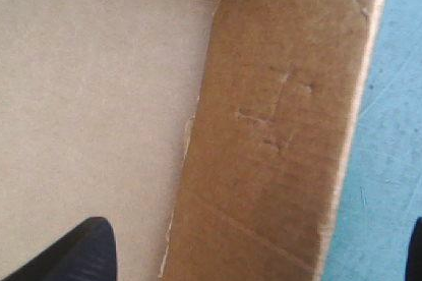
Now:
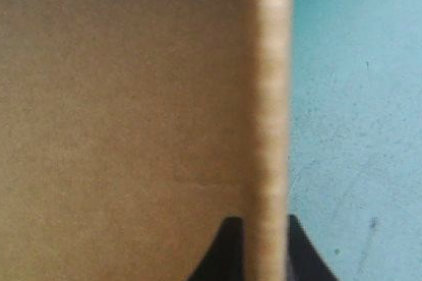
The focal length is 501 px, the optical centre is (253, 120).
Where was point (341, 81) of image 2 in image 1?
out of view
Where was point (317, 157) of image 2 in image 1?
out of view
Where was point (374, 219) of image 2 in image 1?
out of view
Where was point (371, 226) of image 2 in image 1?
out of view
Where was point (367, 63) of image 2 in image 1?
out of view
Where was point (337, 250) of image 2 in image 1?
out of view
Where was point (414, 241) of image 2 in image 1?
out of view
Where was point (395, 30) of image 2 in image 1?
out of view
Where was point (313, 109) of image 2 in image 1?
out of view
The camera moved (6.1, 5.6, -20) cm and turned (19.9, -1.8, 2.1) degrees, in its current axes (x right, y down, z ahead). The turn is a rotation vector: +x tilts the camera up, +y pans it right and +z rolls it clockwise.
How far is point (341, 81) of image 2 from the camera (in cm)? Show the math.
In image 1: out of view, so can't triangulate
Depth by eye ≈ 46.0 cm
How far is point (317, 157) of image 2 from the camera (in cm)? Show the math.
In image 1: out of view, so can't triangulate
Depth by eye ≈ 43.6 cm
